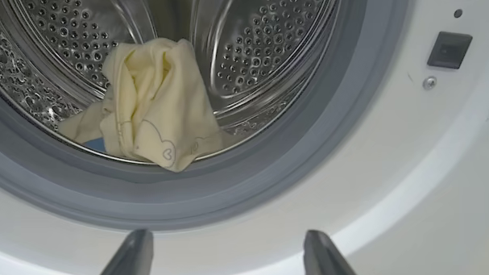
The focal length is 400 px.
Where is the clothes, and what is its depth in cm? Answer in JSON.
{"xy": [151, 106], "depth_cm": 37.6}
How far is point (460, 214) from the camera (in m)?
0.318
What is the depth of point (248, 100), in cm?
66.3
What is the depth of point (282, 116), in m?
0.322
